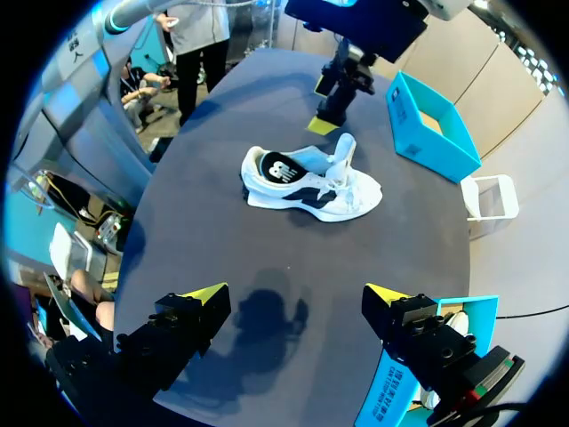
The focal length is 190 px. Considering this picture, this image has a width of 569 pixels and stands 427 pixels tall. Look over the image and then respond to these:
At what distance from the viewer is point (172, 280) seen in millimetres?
310

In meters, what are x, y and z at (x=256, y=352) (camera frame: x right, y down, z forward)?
(-0.079, 0.258, 0.288)

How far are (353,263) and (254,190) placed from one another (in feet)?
0.801

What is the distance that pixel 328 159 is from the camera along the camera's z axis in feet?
1.062

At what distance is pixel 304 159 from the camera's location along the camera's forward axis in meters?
0.340

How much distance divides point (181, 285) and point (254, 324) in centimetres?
16.7

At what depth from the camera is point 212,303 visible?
85 millimetres

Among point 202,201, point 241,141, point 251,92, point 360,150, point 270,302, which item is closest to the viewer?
point 270,302

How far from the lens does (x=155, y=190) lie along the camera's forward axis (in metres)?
0.365

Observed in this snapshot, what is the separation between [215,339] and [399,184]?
571 millimetres

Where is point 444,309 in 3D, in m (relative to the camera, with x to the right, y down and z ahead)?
(0.395, 0.243, 0.343)

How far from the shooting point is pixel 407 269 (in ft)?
1.232

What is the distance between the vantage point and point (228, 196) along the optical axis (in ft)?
1.258

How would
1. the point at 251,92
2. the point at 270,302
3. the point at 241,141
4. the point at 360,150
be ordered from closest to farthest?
the point at 270,302 → the point at 241,141 → the point at 360,150 → the point at 251,92

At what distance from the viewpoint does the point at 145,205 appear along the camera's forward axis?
35.0 cm

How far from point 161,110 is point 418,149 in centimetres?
236.4

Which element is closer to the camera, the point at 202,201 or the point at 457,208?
the point at 202,201

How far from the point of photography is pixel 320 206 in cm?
35.6

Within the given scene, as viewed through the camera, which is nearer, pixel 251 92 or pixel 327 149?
pixel 327 149

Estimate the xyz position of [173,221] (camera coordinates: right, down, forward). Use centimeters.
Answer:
(-27.3, 0.5, 35.0)

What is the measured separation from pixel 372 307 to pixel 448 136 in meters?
0.843

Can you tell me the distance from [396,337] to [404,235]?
15.85 inches

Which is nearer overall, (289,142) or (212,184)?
(212,184)
